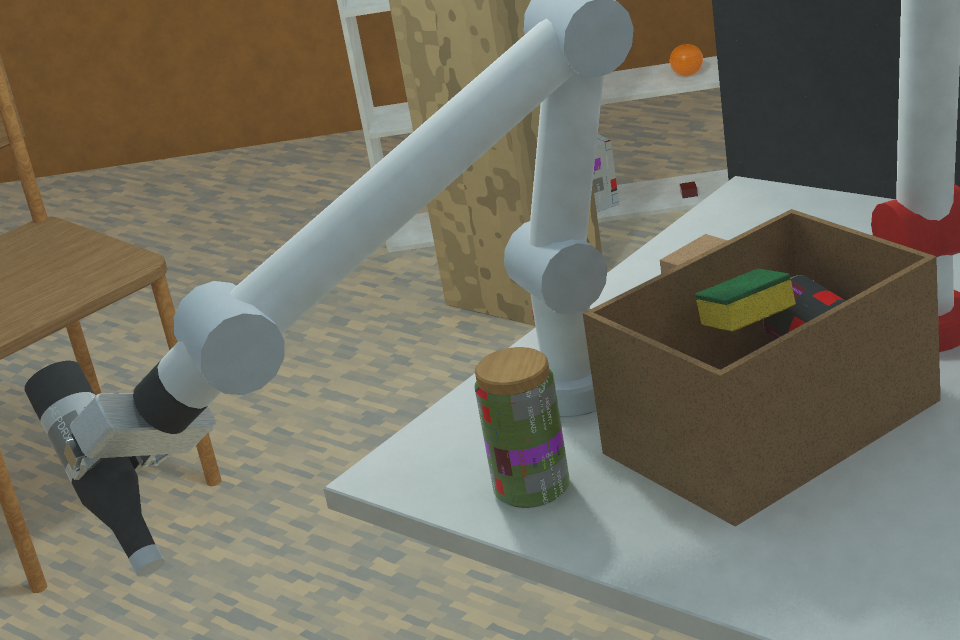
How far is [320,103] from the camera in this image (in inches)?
177.99

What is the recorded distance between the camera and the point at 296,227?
13.151 ft

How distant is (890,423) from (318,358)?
73.73 inches

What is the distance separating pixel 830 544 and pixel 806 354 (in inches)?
7.15

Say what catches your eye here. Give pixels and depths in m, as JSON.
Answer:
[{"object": "bottle", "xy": [105, 479], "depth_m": 1.570}]

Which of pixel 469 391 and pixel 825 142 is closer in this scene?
pixel 469 391

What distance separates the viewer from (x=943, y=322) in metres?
1.776

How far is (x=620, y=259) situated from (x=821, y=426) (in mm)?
1982

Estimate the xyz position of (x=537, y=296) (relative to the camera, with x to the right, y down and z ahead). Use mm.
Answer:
(62, -25, 1731)

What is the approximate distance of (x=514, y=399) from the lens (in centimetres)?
158.2

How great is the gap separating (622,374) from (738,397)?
0.150 meters

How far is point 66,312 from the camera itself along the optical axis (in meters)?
2.673

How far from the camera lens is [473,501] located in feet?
5.487

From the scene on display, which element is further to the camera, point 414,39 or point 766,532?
point 414,39

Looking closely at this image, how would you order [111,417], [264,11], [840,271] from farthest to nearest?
[264,11] → [840,271] → [111,417]

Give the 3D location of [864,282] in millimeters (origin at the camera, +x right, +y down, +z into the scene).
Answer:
(409, -40, 1716)

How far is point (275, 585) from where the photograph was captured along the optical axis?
8.801ft

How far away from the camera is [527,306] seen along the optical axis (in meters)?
3.334
